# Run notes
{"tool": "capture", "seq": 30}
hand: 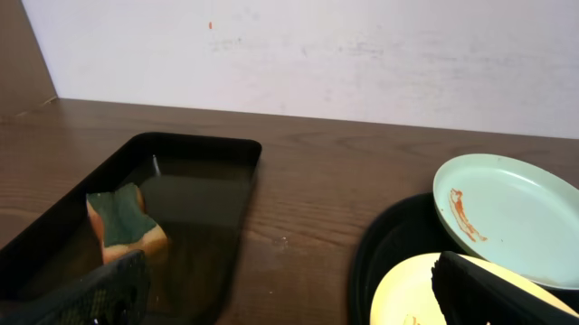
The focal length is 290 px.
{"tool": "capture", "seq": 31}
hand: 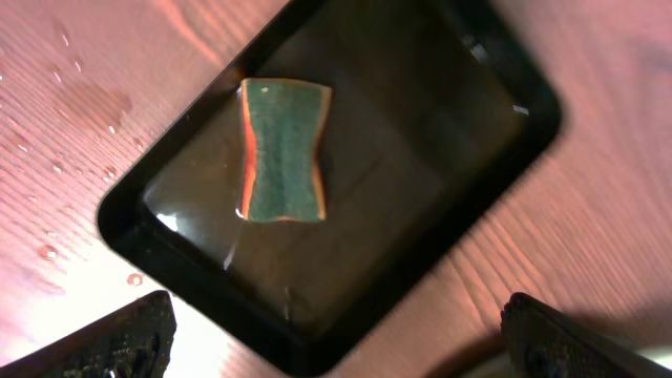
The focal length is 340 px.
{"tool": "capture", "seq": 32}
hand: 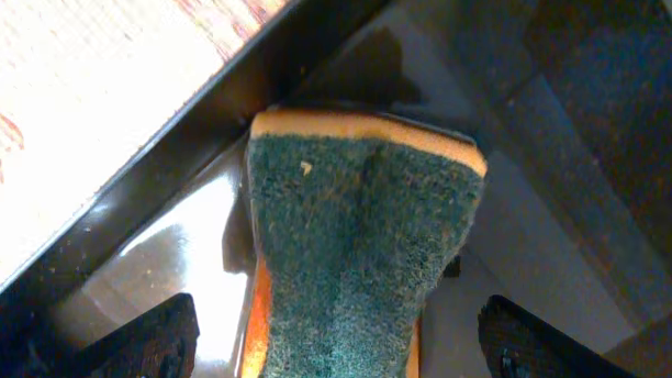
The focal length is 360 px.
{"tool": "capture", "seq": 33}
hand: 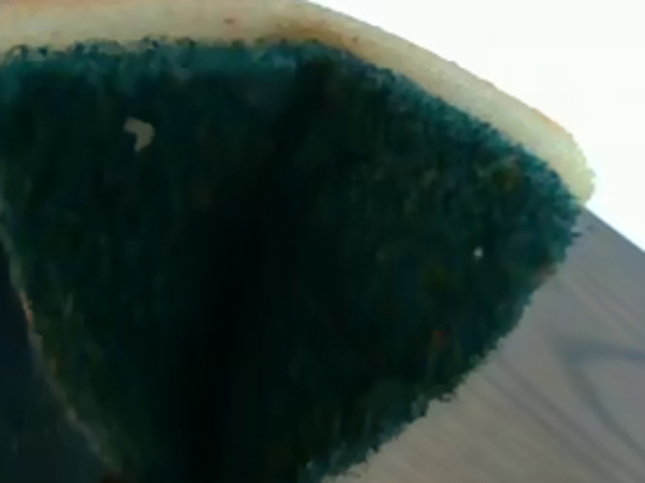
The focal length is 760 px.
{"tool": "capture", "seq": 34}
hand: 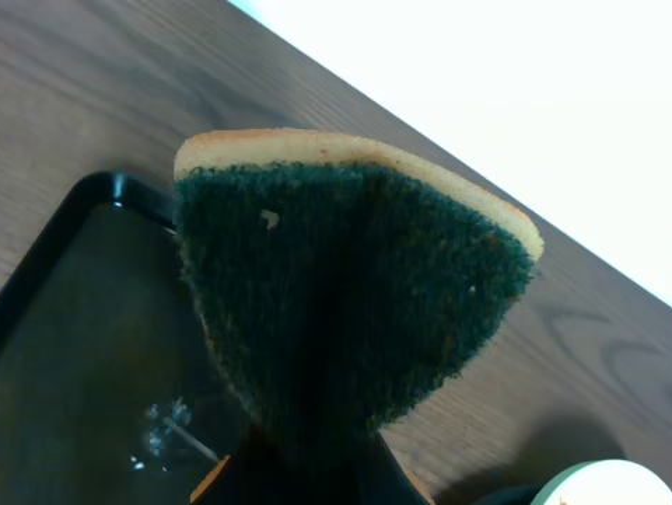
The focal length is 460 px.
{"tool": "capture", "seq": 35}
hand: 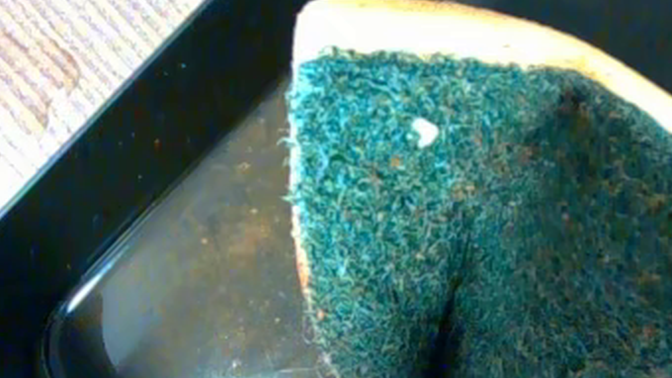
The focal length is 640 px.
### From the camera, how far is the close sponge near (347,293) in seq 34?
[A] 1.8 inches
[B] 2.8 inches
B

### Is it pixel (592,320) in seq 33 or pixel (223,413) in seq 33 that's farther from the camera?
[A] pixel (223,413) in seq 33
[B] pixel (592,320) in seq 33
B

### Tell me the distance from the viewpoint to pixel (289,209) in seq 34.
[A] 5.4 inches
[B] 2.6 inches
B

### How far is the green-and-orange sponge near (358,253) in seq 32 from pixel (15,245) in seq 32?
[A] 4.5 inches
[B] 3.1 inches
A

